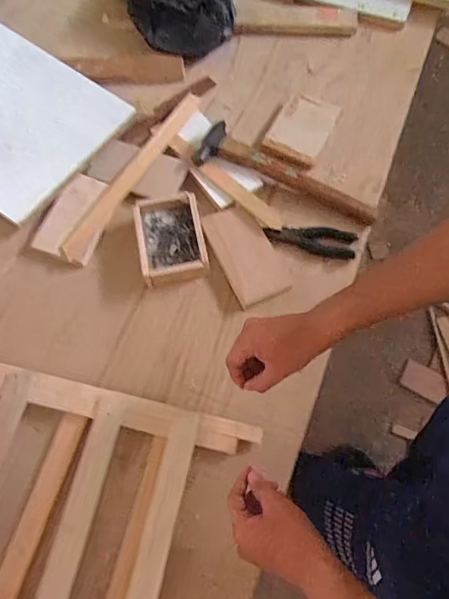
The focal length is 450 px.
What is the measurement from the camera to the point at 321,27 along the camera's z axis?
2.898 ft

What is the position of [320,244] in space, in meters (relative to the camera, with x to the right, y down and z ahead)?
(0.149, -0.086, 0.699)

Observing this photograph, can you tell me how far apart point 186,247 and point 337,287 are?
235 mm

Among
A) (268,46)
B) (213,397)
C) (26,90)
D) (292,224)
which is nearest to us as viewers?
(213,397)

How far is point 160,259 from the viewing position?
26.60 inches

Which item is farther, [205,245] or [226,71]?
[226,71]

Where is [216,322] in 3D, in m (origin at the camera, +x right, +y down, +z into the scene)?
(-0.011, 0.034, 0.672)

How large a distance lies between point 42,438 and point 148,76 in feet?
2.15

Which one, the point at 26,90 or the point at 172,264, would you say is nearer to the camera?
the point at 172,264

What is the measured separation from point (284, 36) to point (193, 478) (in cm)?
81.5

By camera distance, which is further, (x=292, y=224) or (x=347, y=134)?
(x=347, y=134)

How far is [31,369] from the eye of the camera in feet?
2.11

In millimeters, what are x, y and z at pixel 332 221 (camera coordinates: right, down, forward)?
(170, -123, 709)

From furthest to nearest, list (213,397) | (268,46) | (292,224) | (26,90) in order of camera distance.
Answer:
(268,46), (26,90), (292,224), (213,397)

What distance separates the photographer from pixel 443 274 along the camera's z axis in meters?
0.44

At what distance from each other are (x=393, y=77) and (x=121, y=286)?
62.3cm

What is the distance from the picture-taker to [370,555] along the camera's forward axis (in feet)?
1.88

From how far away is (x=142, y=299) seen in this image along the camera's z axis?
0.68 metres

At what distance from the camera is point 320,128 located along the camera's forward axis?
30.76 inches

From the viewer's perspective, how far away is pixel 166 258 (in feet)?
2.22

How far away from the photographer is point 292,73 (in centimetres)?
83.9

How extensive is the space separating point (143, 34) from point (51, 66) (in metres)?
0.22

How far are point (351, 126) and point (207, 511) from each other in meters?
0.66
